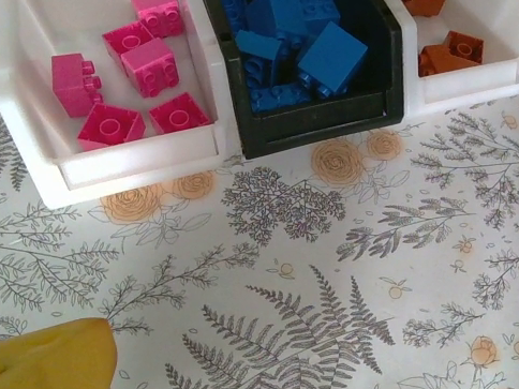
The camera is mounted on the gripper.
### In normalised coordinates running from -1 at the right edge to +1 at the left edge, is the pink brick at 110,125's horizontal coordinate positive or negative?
positive

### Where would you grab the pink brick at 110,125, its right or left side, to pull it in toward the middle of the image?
right

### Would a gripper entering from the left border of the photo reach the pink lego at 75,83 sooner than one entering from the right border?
yes

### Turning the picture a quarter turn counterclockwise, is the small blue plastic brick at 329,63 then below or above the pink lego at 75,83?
above

